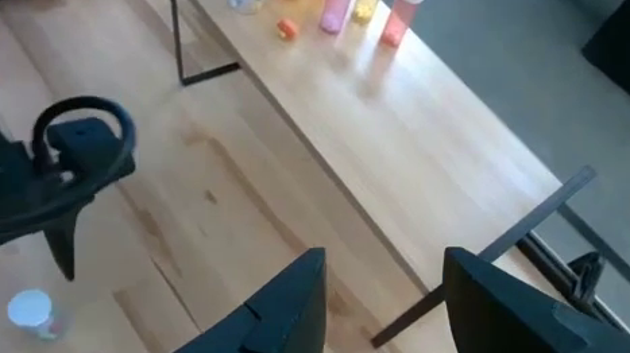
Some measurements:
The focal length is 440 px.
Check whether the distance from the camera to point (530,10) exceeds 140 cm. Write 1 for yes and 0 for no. 1
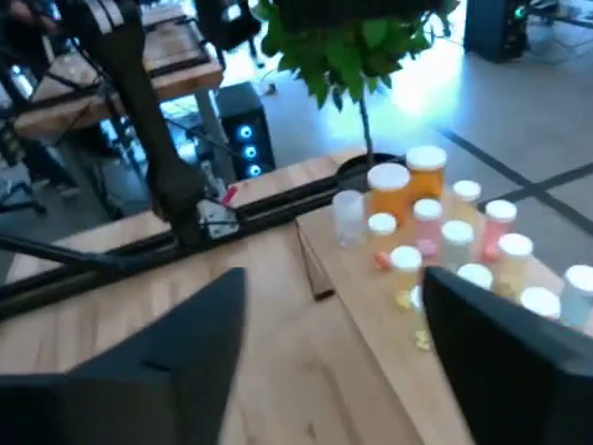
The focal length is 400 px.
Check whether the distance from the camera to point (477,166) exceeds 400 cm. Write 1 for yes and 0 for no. 0
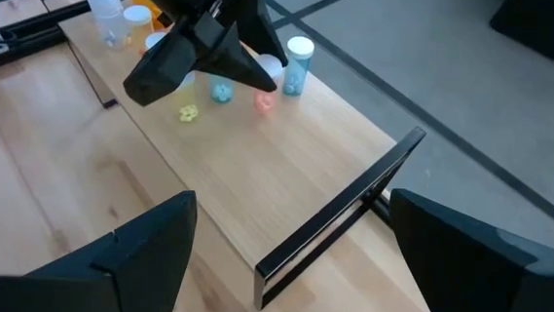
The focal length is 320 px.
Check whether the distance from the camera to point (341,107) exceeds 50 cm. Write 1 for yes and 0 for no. 0
